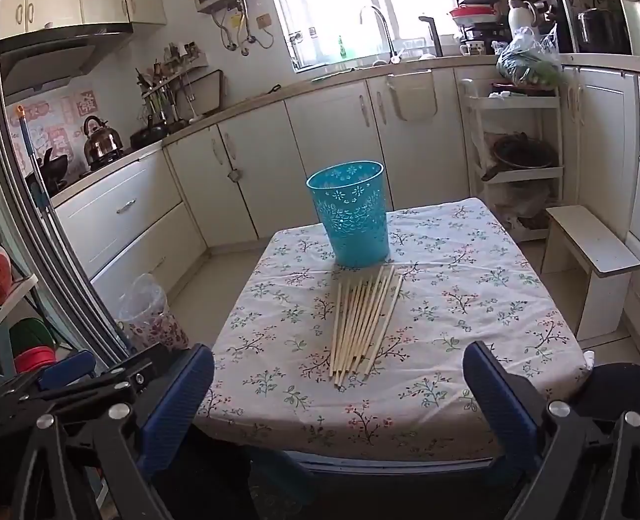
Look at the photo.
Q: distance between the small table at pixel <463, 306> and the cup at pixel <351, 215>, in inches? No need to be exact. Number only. 9
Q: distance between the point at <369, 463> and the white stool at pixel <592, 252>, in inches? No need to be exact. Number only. 31
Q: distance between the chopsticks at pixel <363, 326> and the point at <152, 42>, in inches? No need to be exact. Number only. 92
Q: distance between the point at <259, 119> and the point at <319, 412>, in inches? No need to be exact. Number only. 50
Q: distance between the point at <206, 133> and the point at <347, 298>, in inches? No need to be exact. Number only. 50
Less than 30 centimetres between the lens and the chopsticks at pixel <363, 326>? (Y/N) N
